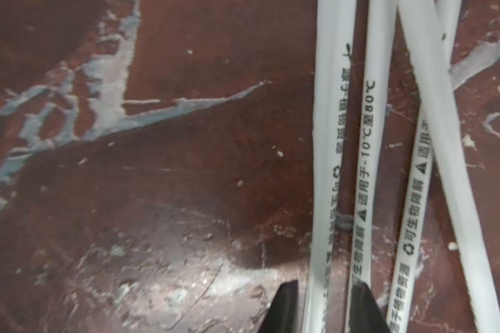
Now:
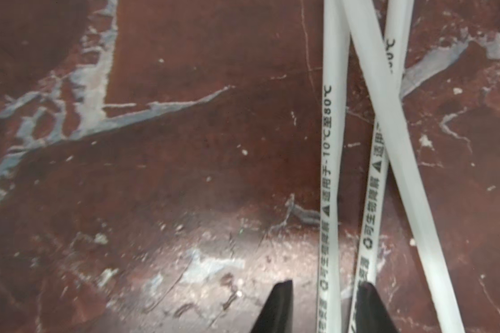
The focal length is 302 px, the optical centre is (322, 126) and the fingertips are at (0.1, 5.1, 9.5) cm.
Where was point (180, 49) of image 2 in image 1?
[211, 40]
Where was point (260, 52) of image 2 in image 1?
[299, 44]
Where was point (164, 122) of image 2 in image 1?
[191, 121]
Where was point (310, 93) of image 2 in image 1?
[350, 90]
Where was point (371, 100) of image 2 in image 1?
[420, 94]
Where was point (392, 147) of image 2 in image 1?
[440, 145]
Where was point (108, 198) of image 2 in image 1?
[127, 205]
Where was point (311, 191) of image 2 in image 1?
[349, 194]
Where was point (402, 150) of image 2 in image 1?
[451, 148]
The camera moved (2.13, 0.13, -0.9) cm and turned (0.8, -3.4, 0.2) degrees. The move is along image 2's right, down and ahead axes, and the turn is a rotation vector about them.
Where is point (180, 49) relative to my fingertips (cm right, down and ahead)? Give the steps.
Same point in image 1: (211, 40)
Lens distortion: small
Without the rotation = (211, 40) rotated by (-0.8, 3.4, -0.2) degrees = (231, 47)
Shift in x = 231 - 180 = 51 px
Pixels from centre = 231 - 322 = -91 px
Depth = (focal length × move right - pixels from centre × move ahead) / shift = (302 × 2.13 - (-91) × (-0.9)) / 51 = (643.26 - 81.9) / 51 = 561.36 / 51 = 11.0 cm
Right of the camera ≈ -5.2 cm
Down from the camera ≈ -2.6 cm
Offset = (right, down, depth) - fingertips = (-5.2, -2.6, 11.0) - (0.1, 5.1, 9.5) = (-5.3, -7.7, 1.5) cm
Between the fingers? no
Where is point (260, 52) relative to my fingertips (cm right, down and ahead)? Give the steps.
Same point in image 1: (299, 44)
Lens distortion: small
Without the rotation = (299, 44) rotated by (-0.8, 3.4, -0.2) degrees = (317, 49)
Shift in x = 317 - 260 = 57 px
Pixels from centre = 317 - 322 = -5 px
Depth = (focal length × move right - pixels from centre × move ahead) / shift = (302 × 2.13 - (-5) × (-0.9)) / 57 = (643.26 - 4.5) / 57 = 638.76 / 57 = 11.2 cm
Right of the camera = (x - centre x) × depth / focal length = (260 - 322) × 11.2 / 302 = -2.3 cm
Down from the camera = (y - centre y) × depth / focal length = (52 - 126) × 11.2 / 302 = -2.7 cm
Offset = (right, down, depth) - fingertips = (-2.3, -2.7, 11.2) - (0.1, 5.1, 9.5) = (-2.4, -7.8, 1.7) cm
Between the fingers? no
